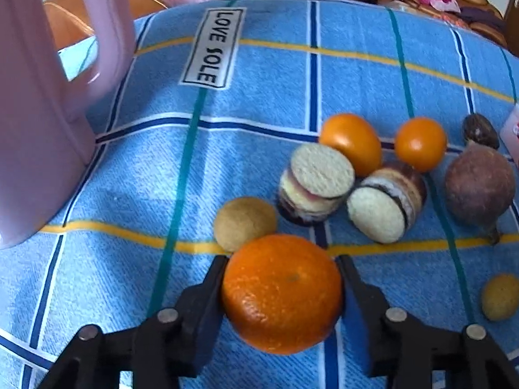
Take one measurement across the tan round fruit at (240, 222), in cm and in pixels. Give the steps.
Physical span ≈ 3.1 cm
Edges: (213, 235), (274, 207)
Apparent span = sqrt((274 - 213)^2 + (235 - 207)^2) = 67 px
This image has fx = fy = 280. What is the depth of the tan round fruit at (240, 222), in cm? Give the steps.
Distance from the camera = focal length * physical span / apparent span = 280 * 3.1 / 67 = 13.0 cm
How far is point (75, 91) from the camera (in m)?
0.126
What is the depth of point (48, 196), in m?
0.130
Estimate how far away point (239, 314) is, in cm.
8.5
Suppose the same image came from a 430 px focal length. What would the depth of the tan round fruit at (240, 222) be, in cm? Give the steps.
Distance from the camera = focal length * physical span / apparent span = 430 * 3.1 / 67 = 19.9 cm
